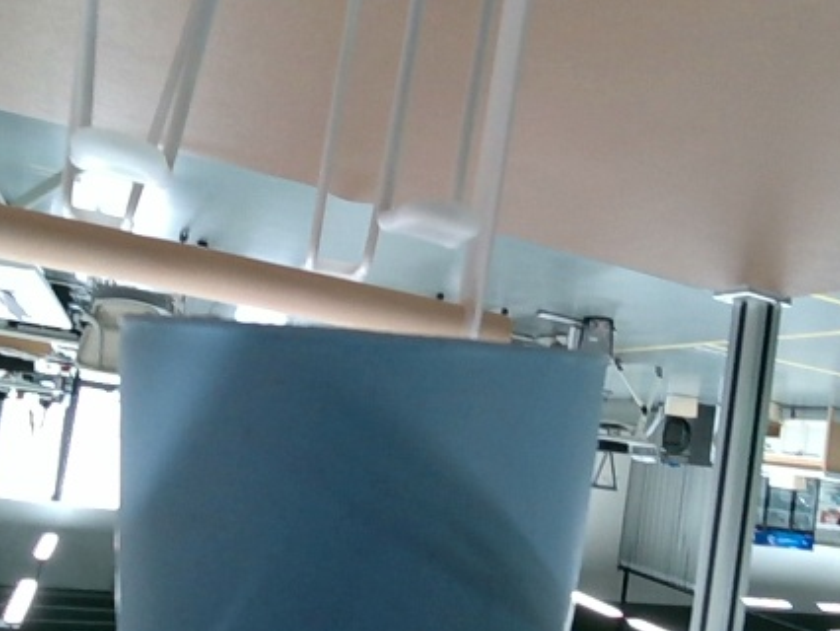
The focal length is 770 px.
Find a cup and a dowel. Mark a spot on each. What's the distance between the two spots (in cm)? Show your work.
Cup: pixel (353, 574), depth ~ 9.6 cm
Dowel: pixel (62, 237), depth ~ 18.9 cm
Difference across the image ~ 9.9 cm
Depth difference = 18.9 - 9.6 = 9.3 cm
Straight-line distance = sqrt(difference across the image**2 + depth difference**2) = sqrt(9.9**2 + 9.3**2) = 13.6 cm
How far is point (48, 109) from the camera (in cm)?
55.7
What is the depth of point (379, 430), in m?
0.09
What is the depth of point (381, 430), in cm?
9.3
